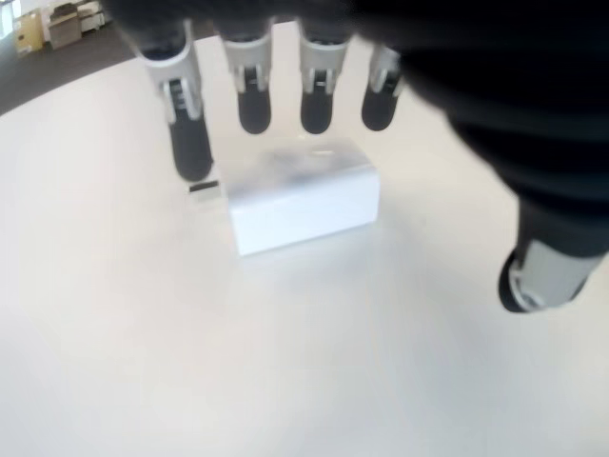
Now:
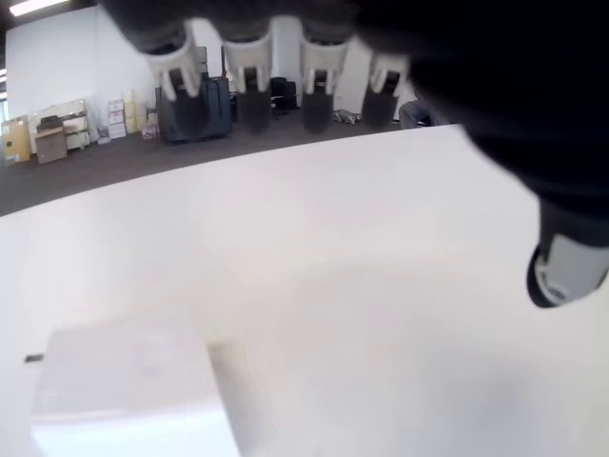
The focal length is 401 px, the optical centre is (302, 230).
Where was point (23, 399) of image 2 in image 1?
[165, 215]
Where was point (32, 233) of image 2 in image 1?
[112, 93]
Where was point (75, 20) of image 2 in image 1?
out of view
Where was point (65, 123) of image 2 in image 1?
[79, 8]
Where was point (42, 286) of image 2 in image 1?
[147, 130]
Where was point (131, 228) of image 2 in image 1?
[219, 79]
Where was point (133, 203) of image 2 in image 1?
[210, 61]
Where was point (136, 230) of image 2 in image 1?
[225, 81]
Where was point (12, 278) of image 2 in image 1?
[108, 130]
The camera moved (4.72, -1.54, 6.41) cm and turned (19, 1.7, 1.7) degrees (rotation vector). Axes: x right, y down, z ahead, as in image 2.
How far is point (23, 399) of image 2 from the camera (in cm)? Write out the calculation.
In image 1: (165, 215)
Lens distortion: too large to triangulate
Depth by eye ≈ 12.3 cm
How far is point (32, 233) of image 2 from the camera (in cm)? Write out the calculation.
In image 1: (112, 93)
Lens distortion: too large to triangulate
Depth by eye ≈ 29.8 cm
